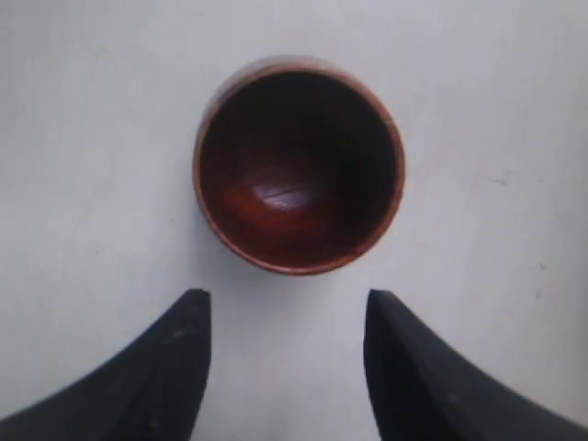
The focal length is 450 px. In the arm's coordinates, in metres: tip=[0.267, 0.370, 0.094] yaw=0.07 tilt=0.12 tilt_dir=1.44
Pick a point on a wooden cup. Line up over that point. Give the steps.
Wooden cup: at (299, 169)
Going straight down, the gripper lands at: (287, 270)
Error right in the picture ~ 0.007 m
Error up in the picture ~ 0.026 m
Picture right, in the arm's axes = (cos(yaw), sin(yaw)) = (cos(0.07), sin(0.07)) = (0.998, 0.070)
Picture up, in the arm's axes = (-sin(yaw), cos(yaw)) = (-0.070, 0.998)
Move = error right * picture right + error up * picture up = 0.007 * (0.998, 0.070) + 0.026 * (-0.070, 0.998) = (0.005, 0.026) m
Target = tip + move = (0.267, 0.370) + (0.005, 0.026) = (0.272, 0.396) m
Length of the move = sqrt(0.005**2 + 0.026**2) = 0.026 m
Lined up before moving (within 0.02 m)? 0.026 >= 0.02, so no
